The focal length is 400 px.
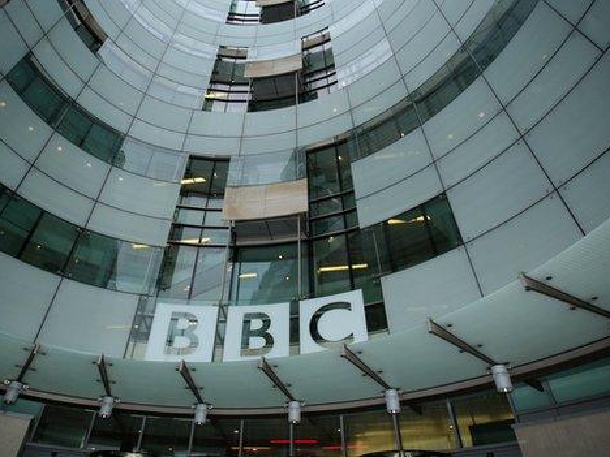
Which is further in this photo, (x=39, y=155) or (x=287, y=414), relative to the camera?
(x=39, y=155)

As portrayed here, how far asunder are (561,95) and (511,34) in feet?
9.57

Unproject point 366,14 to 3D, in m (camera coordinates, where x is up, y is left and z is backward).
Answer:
(10.72, -3.04, -20.44)

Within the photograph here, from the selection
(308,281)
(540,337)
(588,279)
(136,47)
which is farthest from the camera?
(136,47)

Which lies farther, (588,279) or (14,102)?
(14,102)

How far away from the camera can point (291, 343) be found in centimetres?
1185

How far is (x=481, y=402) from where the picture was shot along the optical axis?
9424mm

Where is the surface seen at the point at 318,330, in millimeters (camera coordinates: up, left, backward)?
(-2909, -362, -11529)

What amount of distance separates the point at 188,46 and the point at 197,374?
18359 millimetres

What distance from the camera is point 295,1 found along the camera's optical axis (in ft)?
87.4

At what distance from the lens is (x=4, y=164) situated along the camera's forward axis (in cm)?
1144

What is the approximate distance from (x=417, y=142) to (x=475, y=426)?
8657 mm

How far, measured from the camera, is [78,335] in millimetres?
11172

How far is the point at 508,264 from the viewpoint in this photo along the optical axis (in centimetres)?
985

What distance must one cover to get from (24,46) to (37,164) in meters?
3.95

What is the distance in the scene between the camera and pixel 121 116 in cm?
1604

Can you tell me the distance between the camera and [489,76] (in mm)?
12272

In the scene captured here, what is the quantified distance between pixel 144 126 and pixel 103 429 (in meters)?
11.7

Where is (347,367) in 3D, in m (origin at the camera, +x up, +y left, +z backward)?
(-2.99, -0.88, -8.68)

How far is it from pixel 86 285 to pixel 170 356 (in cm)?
363

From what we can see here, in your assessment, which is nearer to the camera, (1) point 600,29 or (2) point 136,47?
(1) point 600,29

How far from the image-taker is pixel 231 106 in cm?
1997

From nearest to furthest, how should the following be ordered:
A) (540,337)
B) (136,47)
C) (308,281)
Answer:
(540,337)
(308,281)
(136,47)
